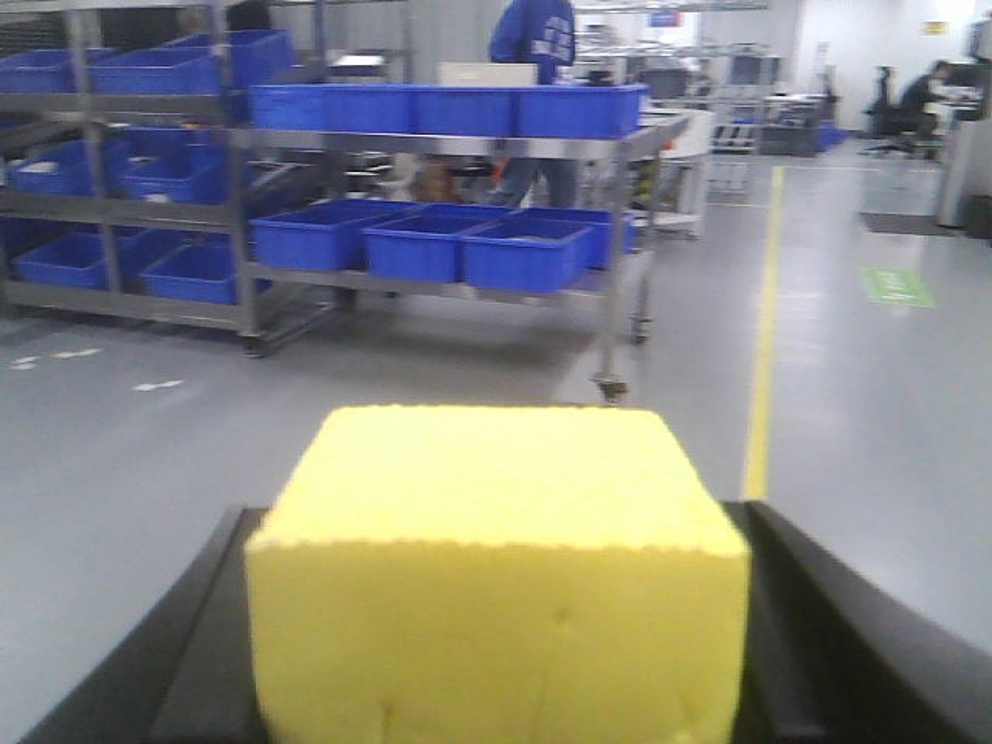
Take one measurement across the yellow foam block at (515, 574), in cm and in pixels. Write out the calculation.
Actual span: about 5.0 cm
Opposite edges: (247, 574), (749, 574)
Span in the image = 749 - 247 = 502 px
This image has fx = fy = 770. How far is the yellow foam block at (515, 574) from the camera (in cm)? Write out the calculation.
Distance = focal length * actual span / span in the image = 770 * 5.0 / 502 = 7.7 cm
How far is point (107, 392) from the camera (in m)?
2.645
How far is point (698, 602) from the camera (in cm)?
7.7
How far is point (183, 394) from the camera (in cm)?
263.1
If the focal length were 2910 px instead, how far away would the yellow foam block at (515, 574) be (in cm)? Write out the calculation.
Distance = focal length * actual span / span in the image = 2910 * 5.0 / 502 = 29.0 cm
